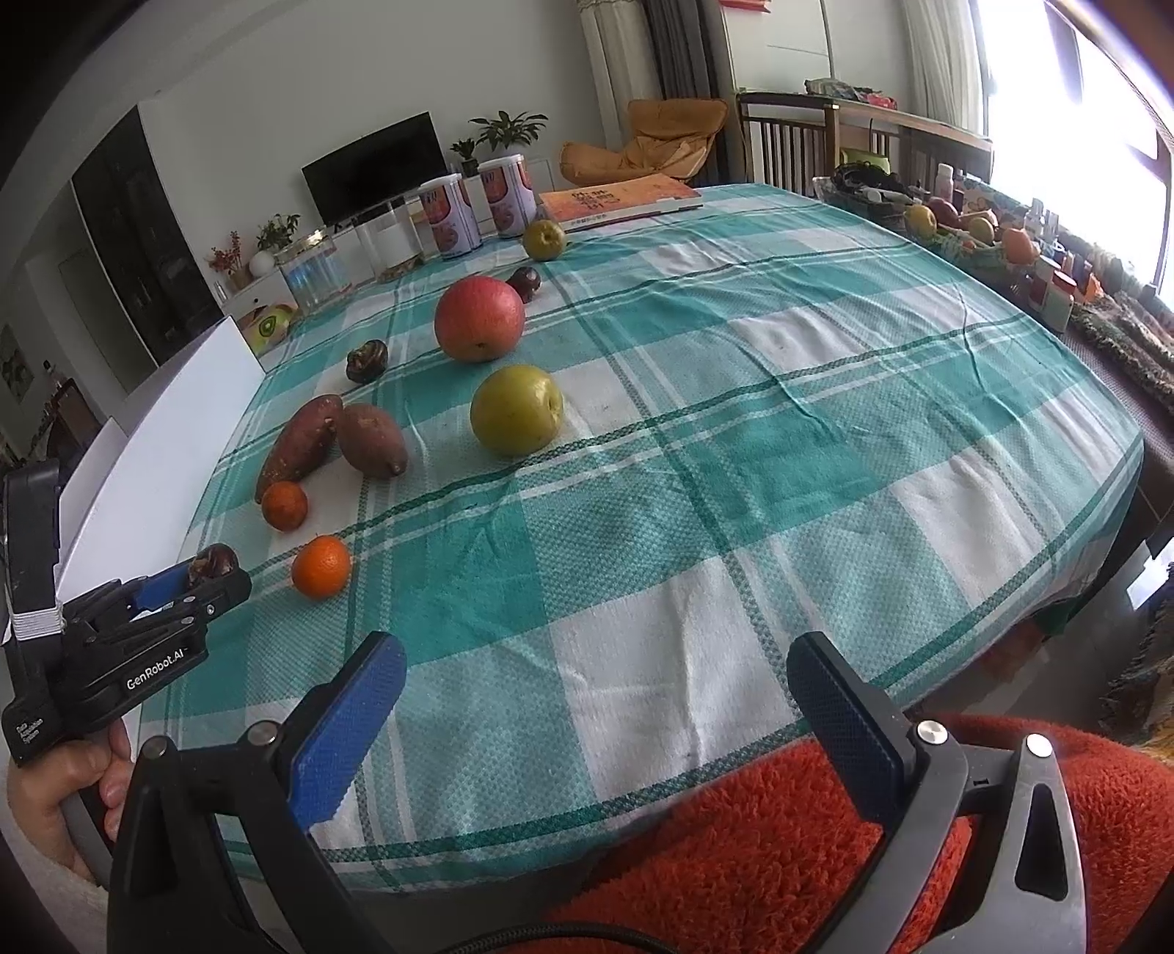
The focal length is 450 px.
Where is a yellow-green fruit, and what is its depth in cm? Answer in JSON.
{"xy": [515, 412], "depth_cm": 21.8}
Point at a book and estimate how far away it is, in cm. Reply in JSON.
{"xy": [585, 207], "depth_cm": 51.0}
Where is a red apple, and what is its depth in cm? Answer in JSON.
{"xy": [478, 323], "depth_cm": 28.1}
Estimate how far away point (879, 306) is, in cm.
29.1
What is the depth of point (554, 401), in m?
0.23
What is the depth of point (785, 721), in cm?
13.6
